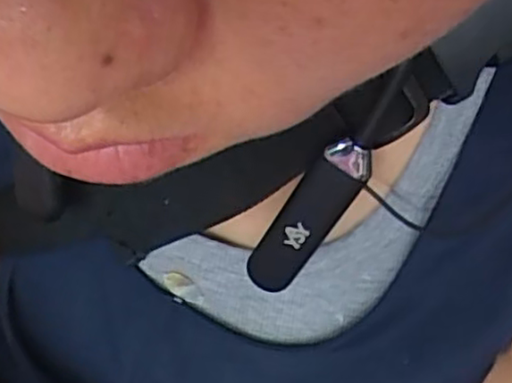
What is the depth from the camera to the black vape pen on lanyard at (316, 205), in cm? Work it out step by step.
Opposite edges: (359, 146), (255, 284)
Actual span across the line of sight ≈ 6.1 cm
Span in pixels = √((359 - 255)² + (284 - 146)²) = 173 px
Focal length ≈ 680 px
Depth = focal length × actual span / span in pixels = 680 × 6.1 / 173 = 24.0 cm
